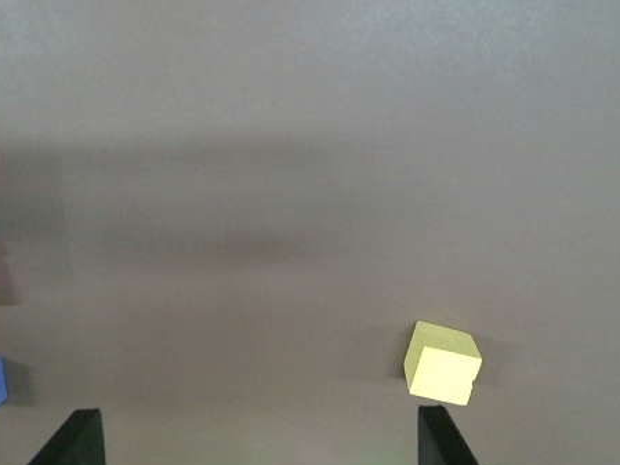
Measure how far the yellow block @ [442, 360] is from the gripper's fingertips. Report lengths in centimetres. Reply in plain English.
The gap between the jaw tips and the yellow block @ [442, 360] is about 42.9 cm.
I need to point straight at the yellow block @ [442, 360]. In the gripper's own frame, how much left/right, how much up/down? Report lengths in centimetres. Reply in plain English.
The alignment correction needed for the yellow block @ [442, 360] in the tool frame is 16.5 cm to the right and 12.9 cm down.
